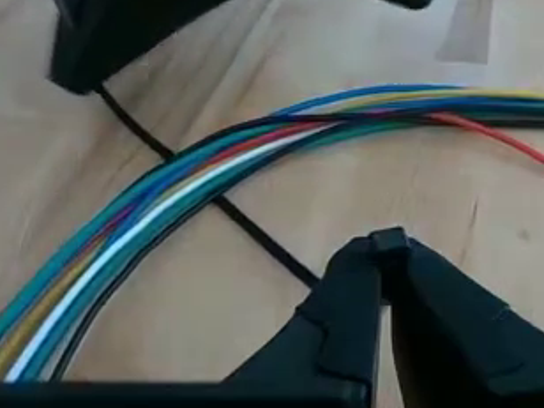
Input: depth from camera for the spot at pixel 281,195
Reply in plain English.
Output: The z-distance from the camera to the spot at pixel 281,195 is 7.0 inches.
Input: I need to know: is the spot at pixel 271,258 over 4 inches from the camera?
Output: Yes.
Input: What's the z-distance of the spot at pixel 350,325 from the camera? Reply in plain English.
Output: The camera sees the spot at pixel 350,325 at a depth of 2.7 inches.
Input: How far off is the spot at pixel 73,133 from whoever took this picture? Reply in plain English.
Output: The camera sees the spot at pixel 73,133 at a depth of 8.3 inches.
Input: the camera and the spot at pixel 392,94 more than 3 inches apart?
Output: Yes.
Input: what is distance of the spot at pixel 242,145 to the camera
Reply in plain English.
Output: The distance from the camera to the spot at pixel 242,145 is 7.5 inches.
